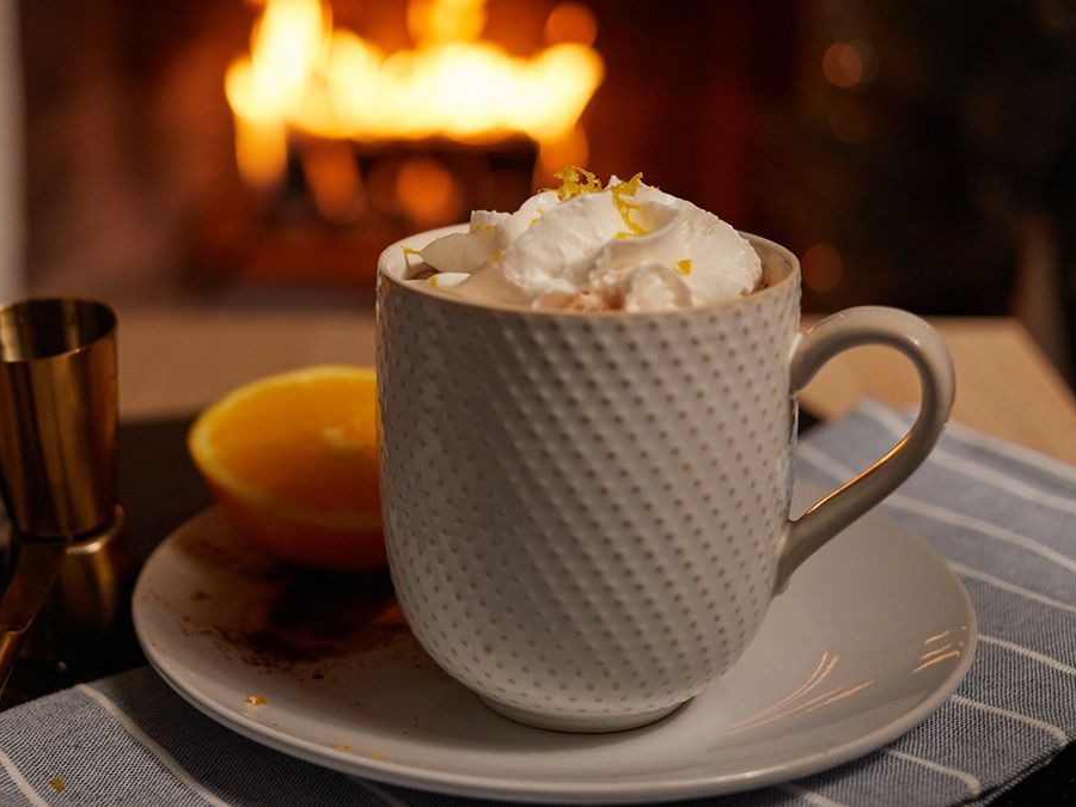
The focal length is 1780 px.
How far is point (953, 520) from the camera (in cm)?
47.8
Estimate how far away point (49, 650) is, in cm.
42.1
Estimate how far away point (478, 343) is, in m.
0.340
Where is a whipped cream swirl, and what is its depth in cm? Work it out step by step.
Position in the image: (593, 251)
Edge pixels: (410, 255), (752, 251)
Span in pixels = sqrt((752 - 410)^2 + (255 - 251)^2) = 342 px
Actual span: about 6.8 cm
Distance = focal length * actual span / span in pixels = 1780 * 6.8 / 342 = 35.4 cm
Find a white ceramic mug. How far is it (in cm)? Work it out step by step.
Position in the image: (611, 482)
Edge pixels: (392, 555), (948, 378)
Span in pixels = sqrt((948 - 392)^2 + (555 - 378)^2) = 583 px
Actual span: about 11.6 cm
Distance = focal length * actual span / span in pixels = 1780 * 11.6 / 583 = 35.4 cm
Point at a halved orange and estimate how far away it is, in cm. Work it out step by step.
Position in the image: (299, 464)
Edge pixels: (252, 381), (356, 568)
Span in pixels = sqrt((356 - 252)^2 + (568 - 381)^2) = 214 px
Actual span: about 5.5 cm
Distance = focal length * actual span / span in pixels = 1780 * 5.5 / 214 = 45.7 cm
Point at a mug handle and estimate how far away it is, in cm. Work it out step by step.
Position in the image: (902, 451)
Edge pixels: (777, 593), (905, 312)
Span in pixels = sqrt((905 - 777)^2 + (593 - 312)^2) = 309 px
Actual span: about 6.2 cm
Distance = focal length * actual span / span in pixels = 1780 * 6.2 / 309 = 35.7 cm
